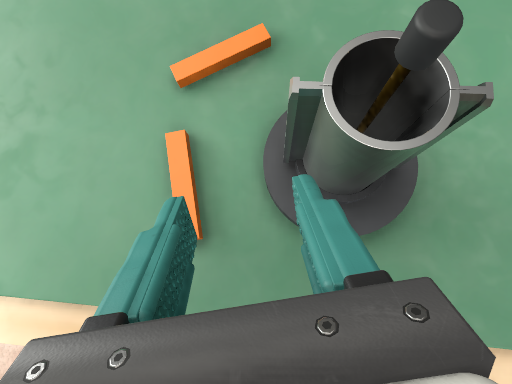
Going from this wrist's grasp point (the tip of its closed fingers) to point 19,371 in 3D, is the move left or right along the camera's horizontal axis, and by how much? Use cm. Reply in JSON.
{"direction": "left", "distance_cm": 4.3}

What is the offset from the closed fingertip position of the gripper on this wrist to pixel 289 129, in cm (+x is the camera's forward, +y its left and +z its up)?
(0.3, -2.6, 4.3)

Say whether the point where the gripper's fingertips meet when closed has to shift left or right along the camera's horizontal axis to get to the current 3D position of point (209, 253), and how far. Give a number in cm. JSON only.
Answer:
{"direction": "left", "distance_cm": 2.9}

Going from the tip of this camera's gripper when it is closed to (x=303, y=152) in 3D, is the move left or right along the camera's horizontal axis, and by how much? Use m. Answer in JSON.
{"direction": "right", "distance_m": 0.040}

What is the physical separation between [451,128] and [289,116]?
0.081m

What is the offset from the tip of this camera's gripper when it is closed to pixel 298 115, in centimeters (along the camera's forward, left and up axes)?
(-0.9, -2.9, 4.8)

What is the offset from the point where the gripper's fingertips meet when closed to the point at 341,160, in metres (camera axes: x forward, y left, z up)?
(-0.011, -0.050, 0.025)

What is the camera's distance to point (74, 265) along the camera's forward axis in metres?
0.229

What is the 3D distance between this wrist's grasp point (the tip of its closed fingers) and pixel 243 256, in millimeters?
80

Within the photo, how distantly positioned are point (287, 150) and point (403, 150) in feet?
0.278

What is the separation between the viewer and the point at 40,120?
0.845 ft

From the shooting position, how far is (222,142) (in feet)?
0.793

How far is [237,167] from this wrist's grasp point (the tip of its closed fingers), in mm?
89

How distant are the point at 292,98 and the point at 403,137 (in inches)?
2.98

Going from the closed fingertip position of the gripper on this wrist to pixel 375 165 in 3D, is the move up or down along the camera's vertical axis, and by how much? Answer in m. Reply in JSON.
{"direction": "up", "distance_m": 0.021}

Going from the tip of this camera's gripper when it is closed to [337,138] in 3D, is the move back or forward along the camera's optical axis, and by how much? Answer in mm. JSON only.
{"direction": "back", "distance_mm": 27}

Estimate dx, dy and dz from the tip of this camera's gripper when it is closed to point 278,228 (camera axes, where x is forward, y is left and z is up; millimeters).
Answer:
(71, -25, -20)

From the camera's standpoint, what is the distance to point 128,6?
27.7 cm

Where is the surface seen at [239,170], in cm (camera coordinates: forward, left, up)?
(23.6, 1.4, 1.8)

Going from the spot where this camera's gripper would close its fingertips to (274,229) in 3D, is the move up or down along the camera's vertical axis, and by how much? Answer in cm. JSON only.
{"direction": "down", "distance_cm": 2.1}
